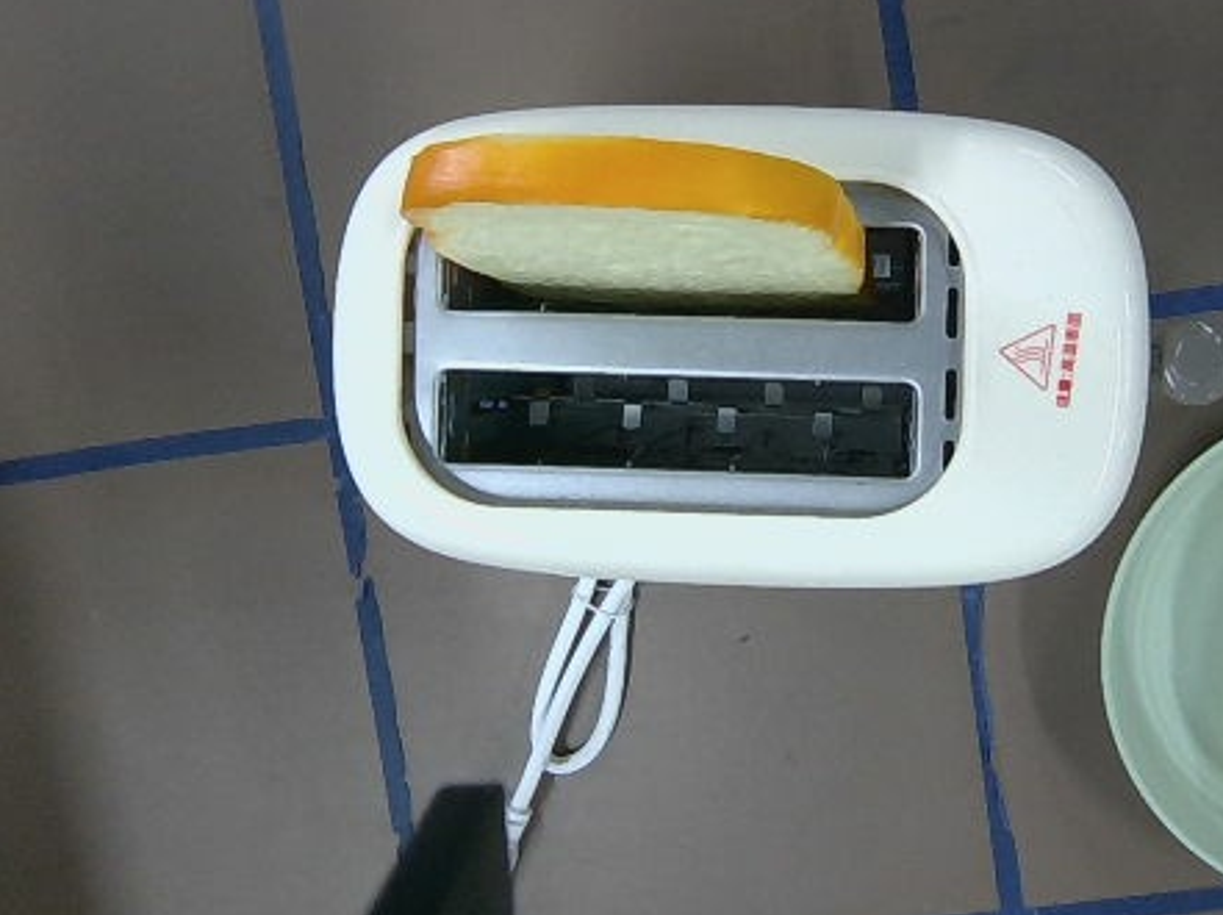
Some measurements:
How much is the width of the toaster? A rough figure will do.
=> 0.13 m.
Need to know how long the toaster is before moving on. A rough figure will do.
=> 0.22 m.
Tell me how far it is between the toaster at column 733, row 539 and the lever at column 1196, row 359. A rough figure will do.
=> 0.14 m.
